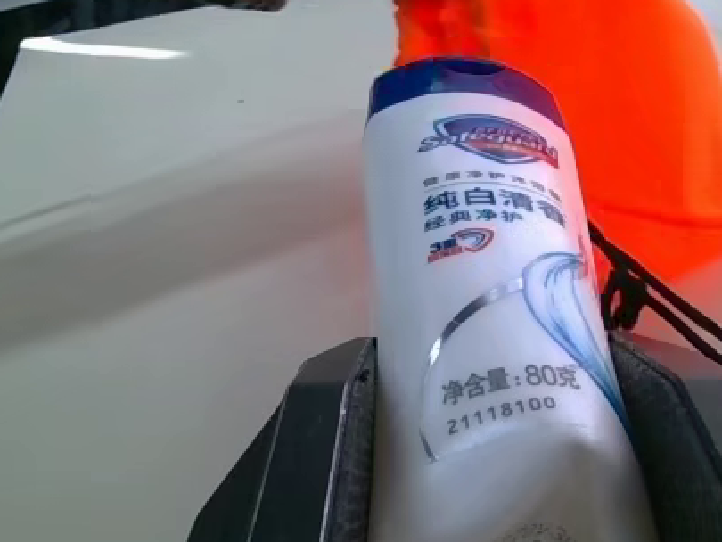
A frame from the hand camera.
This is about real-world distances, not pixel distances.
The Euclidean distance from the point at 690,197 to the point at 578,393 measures 153 millimetres.
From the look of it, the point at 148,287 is 250 millimetres from the camera.
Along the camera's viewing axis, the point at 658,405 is 70 millimetres out.
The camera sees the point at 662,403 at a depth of 69 millimetres.
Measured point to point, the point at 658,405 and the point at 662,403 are 1 millimetre apart.
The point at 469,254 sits 89 millimetres from the camera.
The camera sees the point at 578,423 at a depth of 67 millimetres.
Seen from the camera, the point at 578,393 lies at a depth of 70 millimetres.
